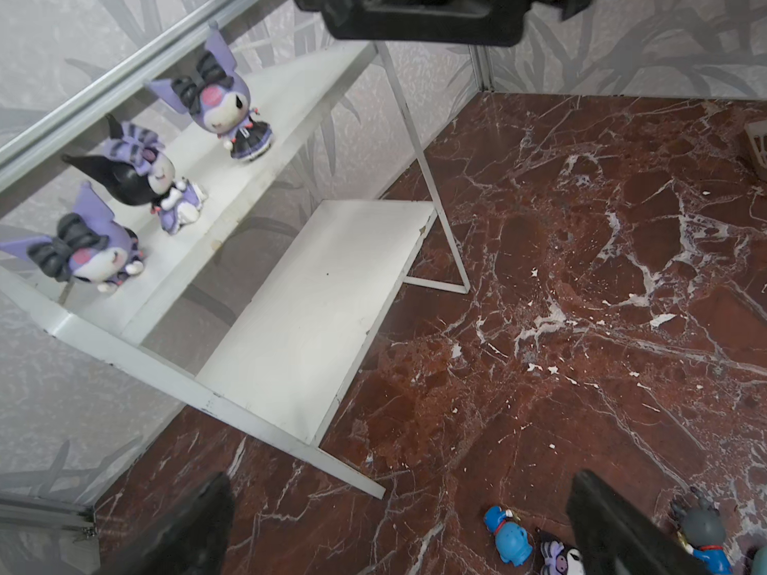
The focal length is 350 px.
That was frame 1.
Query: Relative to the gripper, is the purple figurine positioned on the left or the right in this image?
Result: left
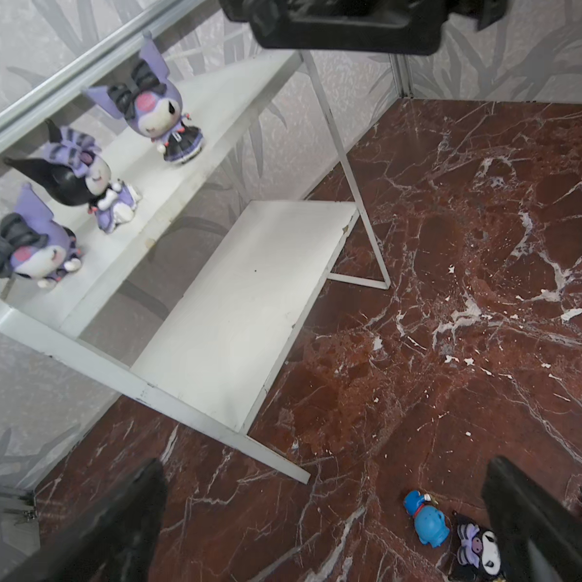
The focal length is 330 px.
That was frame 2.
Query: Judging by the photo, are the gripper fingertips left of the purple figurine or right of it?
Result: right
